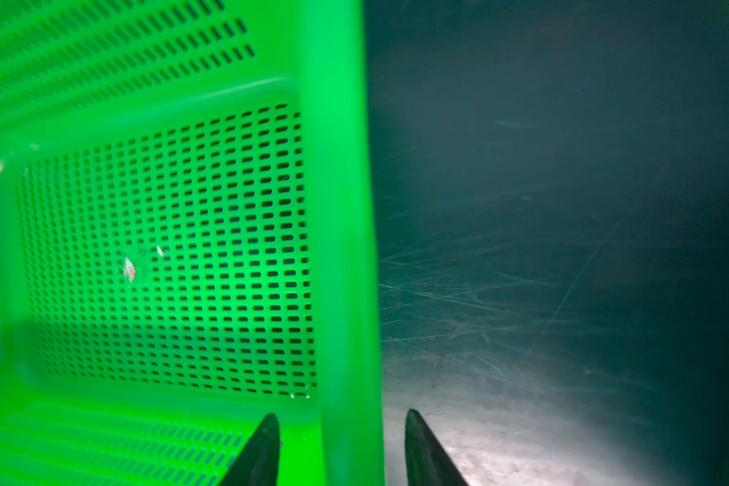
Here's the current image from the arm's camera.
### Does the TCP fall short of the green basket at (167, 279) after 5 cm along its heading?
yep

### How far left/right must the TCP travel to sit in line with the green basket?
12.4 cm to the left

